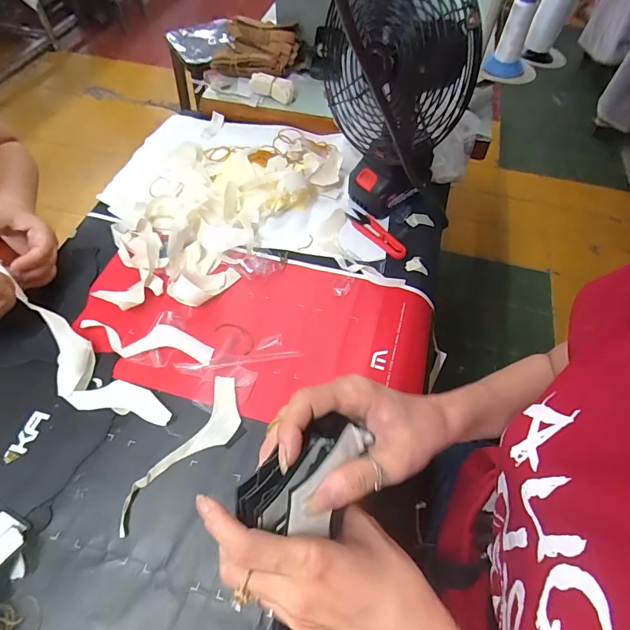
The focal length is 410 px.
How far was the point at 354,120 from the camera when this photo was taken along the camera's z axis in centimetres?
57.0

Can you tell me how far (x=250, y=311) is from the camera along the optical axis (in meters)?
0.520

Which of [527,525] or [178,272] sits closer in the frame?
[527,525]

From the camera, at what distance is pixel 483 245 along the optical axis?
1640 mm

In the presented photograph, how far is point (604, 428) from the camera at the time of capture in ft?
0.761

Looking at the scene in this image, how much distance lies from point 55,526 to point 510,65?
950mm

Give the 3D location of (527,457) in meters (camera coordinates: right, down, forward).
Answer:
(0.144, 0.097, 0.272)

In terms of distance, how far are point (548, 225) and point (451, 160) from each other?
131.5 centimetres

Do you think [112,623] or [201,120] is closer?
[112,623]

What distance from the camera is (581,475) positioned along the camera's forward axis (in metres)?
0.232

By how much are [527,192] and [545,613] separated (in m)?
1.879

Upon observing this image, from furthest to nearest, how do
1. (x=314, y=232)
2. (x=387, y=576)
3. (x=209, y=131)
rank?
(x=209, y=131) > (x=314, y=232) > (x=387, y=576)

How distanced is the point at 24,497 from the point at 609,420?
0.491 m

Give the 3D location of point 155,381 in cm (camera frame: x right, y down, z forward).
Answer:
(-17.9, 7.5, 46.2)

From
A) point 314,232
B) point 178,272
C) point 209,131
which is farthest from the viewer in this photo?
point 209,131

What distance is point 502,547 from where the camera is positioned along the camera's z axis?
12.11 inches

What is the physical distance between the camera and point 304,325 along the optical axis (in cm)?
51.0

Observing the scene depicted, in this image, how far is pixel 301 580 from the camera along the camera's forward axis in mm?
222

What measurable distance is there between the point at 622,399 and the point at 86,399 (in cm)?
46.4

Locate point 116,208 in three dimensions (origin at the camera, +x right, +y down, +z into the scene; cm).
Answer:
(-29.0, -15.6, 60.4)

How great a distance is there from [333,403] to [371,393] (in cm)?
2.8

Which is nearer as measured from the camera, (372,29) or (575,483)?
(575,483)

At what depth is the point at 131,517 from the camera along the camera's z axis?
15.20 inches
